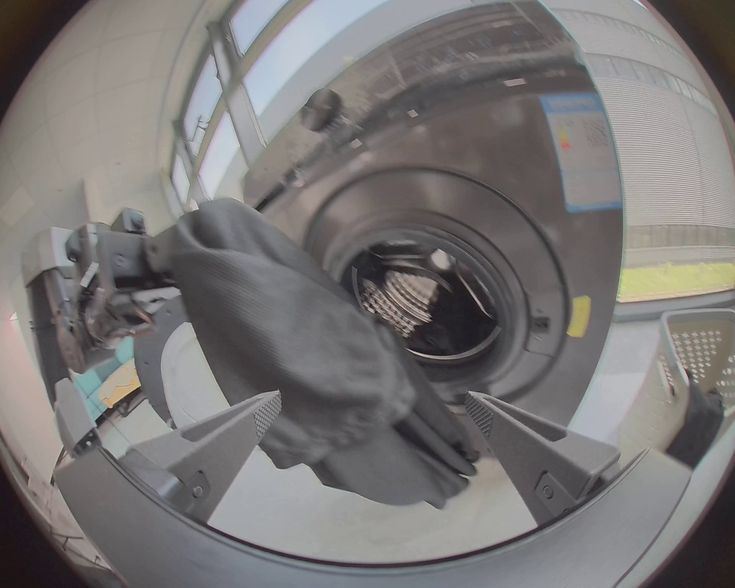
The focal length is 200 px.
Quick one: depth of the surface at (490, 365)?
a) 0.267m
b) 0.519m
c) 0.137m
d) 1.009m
a) 0.267m
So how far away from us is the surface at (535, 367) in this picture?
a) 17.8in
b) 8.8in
b) 8.8in
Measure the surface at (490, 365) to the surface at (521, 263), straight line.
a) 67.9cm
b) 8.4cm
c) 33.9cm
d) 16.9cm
d) 16.9cm
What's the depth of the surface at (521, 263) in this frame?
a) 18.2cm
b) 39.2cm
a) 18.2cm
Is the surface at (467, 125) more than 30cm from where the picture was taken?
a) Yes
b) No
b) No
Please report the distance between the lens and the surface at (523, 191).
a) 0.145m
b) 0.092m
a) 0.145m
